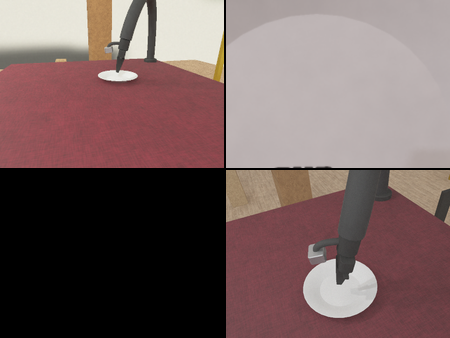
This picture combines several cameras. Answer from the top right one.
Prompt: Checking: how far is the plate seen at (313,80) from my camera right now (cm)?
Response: 11.7

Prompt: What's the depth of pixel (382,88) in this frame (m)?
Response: 0.120

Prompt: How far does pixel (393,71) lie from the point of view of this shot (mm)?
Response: 120

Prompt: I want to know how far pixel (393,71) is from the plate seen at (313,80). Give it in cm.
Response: 2.9

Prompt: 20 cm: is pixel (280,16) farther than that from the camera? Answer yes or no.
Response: No

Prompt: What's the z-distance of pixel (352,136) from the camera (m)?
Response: 0.120

